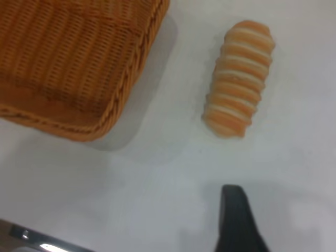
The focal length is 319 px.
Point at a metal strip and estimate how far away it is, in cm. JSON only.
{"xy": [31, 238], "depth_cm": 39.1}
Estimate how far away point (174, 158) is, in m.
0.399
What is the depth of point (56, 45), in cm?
43.1
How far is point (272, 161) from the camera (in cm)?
39.0
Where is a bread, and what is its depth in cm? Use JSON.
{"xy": [238, 79], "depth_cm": 37.1}
